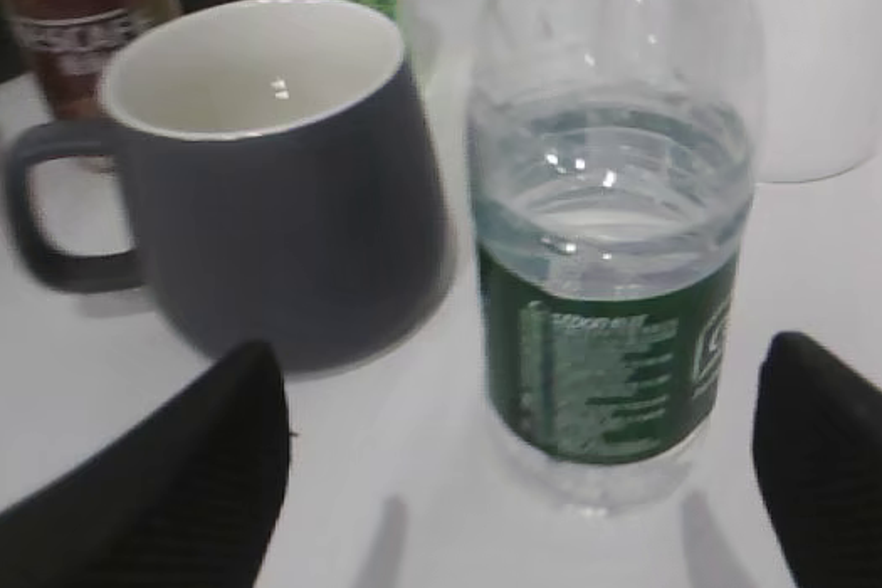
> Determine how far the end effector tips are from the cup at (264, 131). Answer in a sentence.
The gap from the gripper tips to the cup at (264, 131) is around 10.4 cm.
